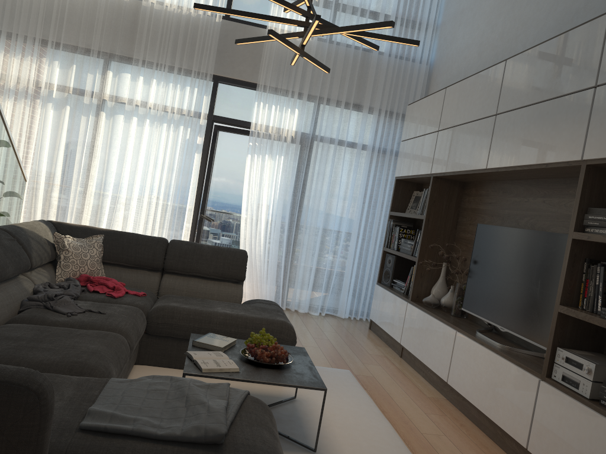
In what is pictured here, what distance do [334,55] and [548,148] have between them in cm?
342

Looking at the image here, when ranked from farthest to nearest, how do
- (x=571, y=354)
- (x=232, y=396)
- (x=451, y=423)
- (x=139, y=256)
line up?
(x=139, y=256) > (x=451, y=423) > (x=571, y=354) > (x=232, y=396)

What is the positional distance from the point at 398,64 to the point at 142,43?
2862 mm

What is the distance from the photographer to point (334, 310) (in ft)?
20.1

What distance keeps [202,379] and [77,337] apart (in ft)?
3.47

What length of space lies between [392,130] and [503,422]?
12.1ft

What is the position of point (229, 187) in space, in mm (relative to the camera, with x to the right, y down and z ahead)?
(-864, -472, 6203)

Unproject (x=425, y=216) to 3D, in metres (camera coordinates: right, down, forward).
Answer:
(1.11, -0.09, 4.73)

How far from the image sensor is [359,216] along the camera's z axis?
600cm

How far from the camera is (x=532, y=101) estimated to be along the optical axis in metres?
3.30

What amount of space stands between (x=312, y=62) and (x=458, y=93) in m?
2.01

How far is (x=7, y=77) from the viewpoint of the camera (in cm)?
531

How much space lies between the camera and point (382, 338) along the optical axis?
533 cm

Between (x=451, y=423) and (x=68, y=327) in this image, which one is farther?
(x=451, y=423)

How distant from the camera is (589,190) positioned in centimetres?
276

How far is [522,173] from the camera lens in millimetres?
3509

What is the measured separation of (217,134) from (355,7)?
2.12 metres

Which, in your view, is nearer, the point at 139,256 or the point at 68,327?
the point at 68,327

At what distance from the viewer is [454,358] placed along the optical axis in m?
3.76

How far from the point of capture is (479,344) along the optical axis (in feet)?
11.3

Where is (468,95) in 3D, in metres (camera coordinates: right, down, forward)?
(1.33, -1.06, 4.23)

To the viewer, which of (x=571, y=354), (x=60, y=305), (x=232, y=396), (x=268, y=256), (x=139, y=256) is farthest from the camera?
(x=268, y=256)

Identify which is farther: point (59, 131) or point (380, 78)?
point (380, 78)
